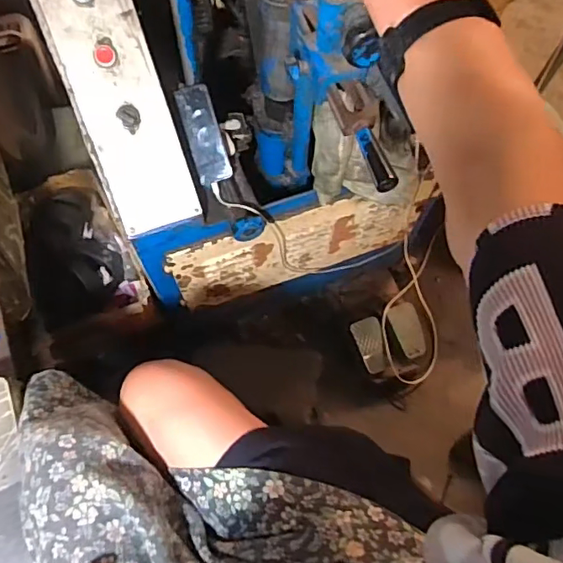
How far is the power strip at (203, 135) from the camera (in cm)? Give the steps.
Opposite edges: (188, 85), (218, 182)
Physical size ≈ 17.3 cm
Apparent size = √((218 − 188)² + (182 − 85)²) = 102 px
Focal length ≈ 530 px
Depth = focal length × physical size / apparent size = 530 × 17.3 / 102 = 89.9 cm
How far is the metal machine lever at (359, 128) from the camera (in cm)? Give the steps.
Opposite edges: (342, 82), (387, 192)
Physical size ≈ 13.8 cm
Apparent size = √((387 − 342)² + (192 − 82)²) = 119 px
Depth = focal length × physical size / apparent size = 530 × 13.8 / 119 = 61.5 cm
